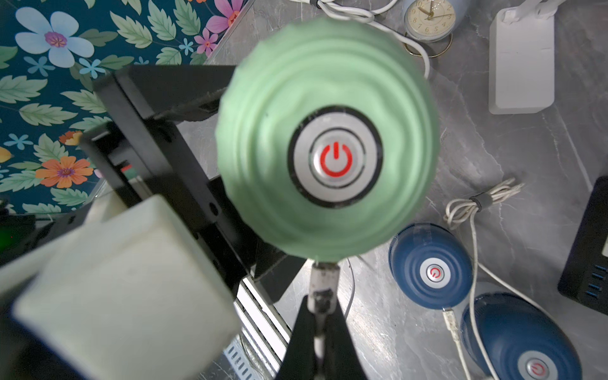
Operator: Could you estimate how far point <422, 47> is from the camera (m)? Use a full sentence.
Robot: The camera is separated from point <422, 47> by 0.336 meters.
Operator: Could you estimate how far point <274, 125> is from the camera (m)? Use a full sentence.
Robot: The camera is separated from point <274, 125> by 0.060 meters.
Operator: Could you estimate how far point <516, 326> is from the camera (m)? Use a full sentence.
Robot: The camera is separated from point <516, 326> by 0.210 meters.
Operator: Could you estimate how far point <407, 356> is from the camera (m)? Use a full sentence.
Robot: The camera is separated from point <407, 356> by 0.329 meters.
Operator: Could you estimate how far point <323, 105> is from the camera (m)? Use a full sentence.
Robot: The camera is separated from point <323, 105> by 0.061 meters.
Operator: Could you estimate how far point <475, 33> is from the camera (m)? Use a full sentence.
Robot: The camera is separated from point <475, 33> by 0.340 meters.
